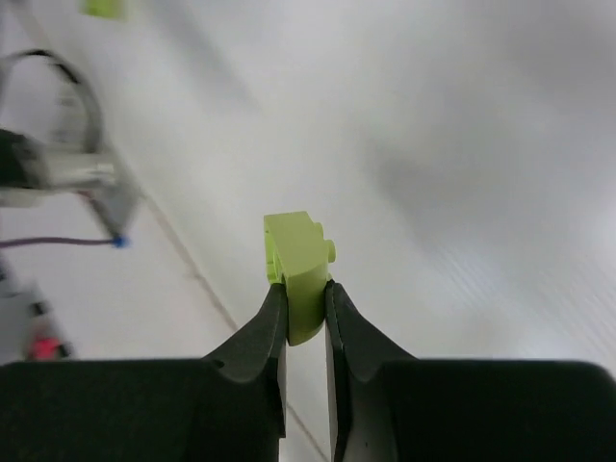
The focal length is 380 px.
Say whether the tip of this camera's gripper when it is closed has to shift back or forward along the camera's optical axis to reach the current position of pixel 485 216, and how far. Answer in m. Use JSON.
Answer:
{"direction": "forward", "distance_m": 0.106}

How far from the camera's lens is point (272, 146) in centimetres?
35.2

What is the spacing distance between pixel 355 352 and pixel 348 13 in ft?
0.890

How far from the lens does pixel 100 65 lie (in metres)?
0.494

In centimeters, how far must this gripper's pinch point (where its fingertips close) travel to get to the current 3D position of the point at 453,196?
16.0

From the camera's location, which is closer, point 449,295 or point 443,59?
point 443,59

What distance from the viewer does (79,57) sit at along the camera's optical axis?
522mm

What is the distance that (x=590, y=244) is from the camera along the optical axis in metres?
0.223

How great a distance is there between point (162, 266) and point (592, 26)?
19.65 inches

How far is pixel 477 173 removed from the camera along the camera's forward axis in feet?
0.824

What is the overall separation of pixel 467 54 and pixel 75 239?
69.9cm

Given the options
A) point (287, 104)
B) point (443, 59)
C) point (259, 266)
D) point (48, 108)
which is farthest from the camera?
point (48, 108)

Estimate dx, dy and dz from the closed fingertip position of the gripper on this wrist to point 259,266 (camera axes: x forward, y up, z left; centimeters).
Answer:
(25.3, -1.1, 5.6)

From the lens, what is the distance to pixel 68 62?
541 millimetres

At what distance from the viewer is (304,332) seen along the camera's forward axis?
13.6cm

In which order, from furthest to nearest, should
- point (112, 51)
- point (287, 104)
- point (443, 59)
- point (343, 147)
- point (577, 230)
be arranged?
point (112, 51) > point (287, 104) > point (343, 147) > point (443, 59) > point (577, 230)

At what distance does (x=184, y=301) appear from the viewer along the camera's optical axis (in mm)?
504

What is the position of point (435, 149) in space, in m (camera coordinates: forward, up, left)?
(0.264, 0.060, -0.084)

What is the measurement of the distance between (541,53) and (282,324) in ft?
0.720

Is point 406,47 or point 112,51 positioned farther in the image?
point 112,51

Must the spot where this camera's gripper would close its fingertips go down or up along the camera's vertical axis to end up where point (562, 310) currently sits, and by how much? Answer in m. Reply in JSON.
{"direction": "down", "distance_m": 0.026}

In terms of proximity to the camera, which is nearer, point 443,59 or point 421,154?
point 443,59

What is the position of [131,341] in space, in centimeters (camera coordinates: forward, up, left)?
(64.1, -18.0, 31.3)

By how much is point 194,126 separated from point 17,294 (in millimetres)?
926

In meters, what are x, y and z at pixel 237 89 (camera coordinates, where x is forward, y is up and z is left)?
(0.360, 0.140, 0.074)

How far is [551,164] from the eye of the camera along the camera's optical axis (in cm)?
22.5

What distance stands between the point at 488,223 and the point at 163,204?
0.388 meters
